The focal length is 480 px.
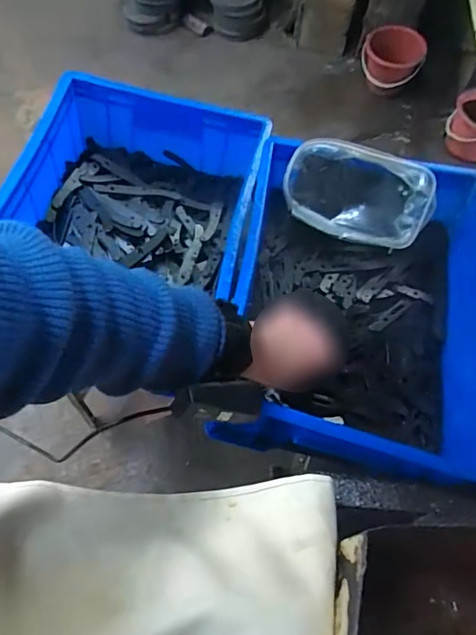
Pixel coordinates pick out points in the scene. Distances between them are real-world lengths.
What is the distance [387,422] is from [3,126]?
1.88 metres

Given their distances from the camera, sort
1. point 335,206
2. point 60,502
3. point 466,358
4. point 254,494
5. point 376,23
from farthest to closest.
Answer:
point 376,23 > point 335,206 > point 466,358 > point 254,494 > point 60,502

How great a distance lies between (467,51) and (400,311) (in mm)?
1805

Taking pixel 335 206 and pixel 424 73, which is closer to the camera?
pixel 335 206

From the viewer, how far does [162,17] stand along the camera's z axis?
2.01 meters

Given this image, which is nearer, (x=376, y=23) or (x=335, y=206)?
(x=335, y=206)

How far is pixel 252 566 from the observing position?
0.37 meters

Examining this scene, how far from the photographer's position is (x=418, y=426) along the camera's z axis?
580 millimetres

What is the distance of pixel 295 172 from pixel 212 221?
143 mm

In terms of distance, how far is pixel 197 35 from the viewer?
6.643 ft

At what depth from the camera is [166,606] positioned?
0.33 meters

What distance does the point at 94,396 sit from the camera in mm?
1194

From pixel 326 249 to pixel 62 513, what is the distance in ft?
1.55

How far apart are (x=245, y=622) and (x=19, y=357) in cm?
23.2

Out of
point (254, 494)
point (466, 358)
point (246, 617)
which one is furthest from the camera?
point (466, 358)

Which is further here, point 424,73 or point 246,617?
point 424,73

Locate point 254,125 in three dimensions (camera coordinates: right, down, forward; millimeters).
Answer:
(25, -285, 717)

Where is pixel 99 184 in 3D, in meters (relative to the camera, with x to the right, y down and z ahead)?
(-0.200, -0.192, 0.697)

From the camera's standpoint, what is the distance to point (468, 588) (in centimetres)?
47.8

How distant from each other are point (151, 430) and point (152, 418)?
31 mm

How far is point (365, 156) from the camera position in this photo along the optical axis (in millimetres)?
639

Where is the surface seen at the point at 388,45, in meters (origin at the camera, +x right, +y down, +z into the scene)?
(0.576, -1.041, 1.845)

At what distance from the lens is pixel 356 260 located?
66.9 centimetres
